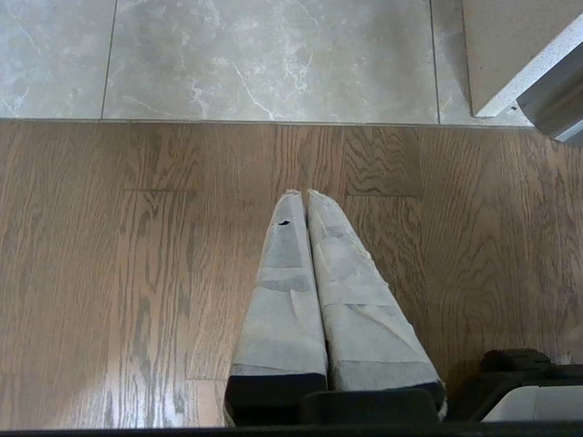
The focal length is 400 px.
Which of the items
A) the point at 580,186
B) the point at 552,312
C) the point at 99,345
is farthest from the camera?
the point at 580,186

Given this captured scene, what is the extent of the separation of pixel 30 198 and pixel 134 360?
337 millimetres

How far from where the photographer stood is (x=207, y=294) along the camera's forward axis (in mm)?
642

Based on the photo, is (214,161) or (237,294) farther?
(214,161)

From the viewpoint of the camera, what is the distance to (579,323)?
2.174ft

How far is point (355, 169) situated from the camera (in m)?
0.702

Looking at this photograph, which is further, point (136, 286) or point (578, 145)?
point (578, 145)

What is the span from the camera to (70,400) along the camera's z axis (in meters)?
0.596

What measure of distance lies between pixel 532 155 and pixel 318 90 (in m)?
0.397

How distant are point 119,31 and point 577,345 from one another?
97.9cm

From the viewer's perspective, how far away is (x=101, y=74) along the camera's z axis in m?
0.720

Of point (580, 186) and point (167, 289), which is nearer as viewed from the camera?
point (167, 289)

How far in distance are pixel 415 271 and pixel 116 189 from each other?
0.532 metres

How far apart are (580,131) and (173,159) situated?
2.293 ft

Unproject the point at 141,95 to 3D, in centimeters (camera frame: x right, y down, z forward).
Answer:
(-27.8, -22.7, 71.5)

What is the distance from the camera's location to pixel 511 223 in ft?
2.274

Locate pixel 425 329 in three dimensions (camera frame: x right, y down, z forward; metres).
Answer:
(0.217, 0.182, 0.650)

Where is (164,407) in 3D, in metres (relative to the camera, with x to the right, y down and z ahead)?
(-0.200, 0.298, 0.602)

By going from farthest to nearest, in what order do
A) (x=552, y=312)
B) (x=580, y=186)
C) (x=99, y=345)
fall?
1. (x=580, y=186)
2. (x=552, y=312)
3. (x=99, y=345)

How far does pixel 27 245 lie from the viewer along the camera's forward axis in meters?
0.644

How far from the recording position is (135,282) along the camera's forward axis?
2.099 ft

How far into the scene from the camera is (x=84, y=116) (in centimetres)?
69.9

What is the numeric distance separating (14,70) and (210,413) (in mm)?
717
